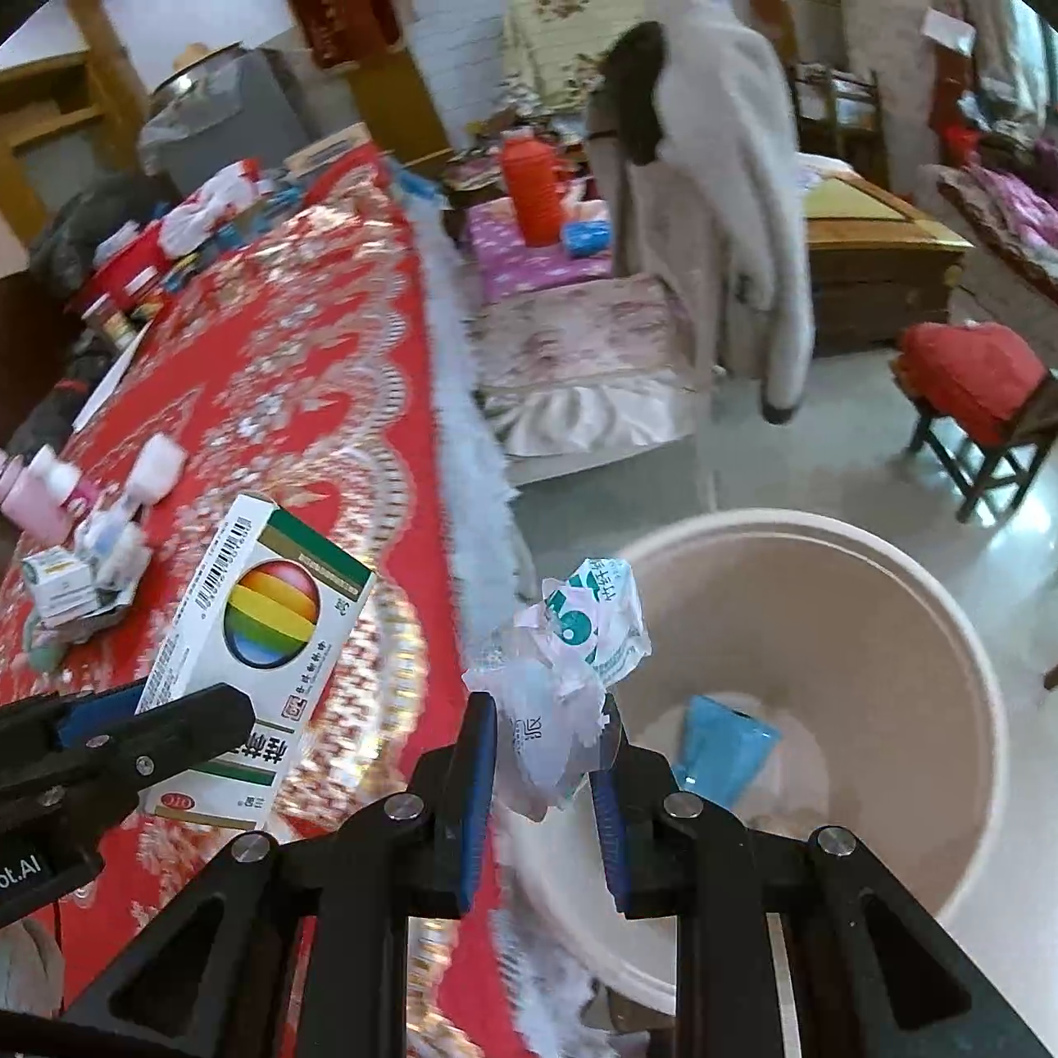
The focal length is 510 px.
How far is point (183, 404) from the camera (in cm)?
47.3
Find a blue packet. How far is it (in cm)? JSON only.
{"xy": [728, 745], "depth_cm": 40.8}
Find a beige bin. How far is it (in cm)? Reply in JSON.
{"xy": [796, 612], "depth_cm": 30.1}
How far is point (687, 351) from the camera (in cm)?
70.2
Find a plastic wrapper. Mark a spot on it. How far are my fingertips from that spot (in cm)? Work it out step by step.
Where the fingertips would meet: pixel (534, 721), depth ≈ 12.9 cm
Plastic wrapper: pixel (551, 667), depth ≈ 10.6 cm
Forward = object depth - fingertip depth = 10.6 - 12.9 = -2.3 cm
Right of the fingertips ≈ 0.3 cm
Down from the fingertips ≈ -1.8 cm
Total distance = √(forward² + right² + down²) = √((-2.3)² + 0.3² + (-1.8)²) = 2.9 cm
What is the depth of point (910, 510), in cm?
94.5
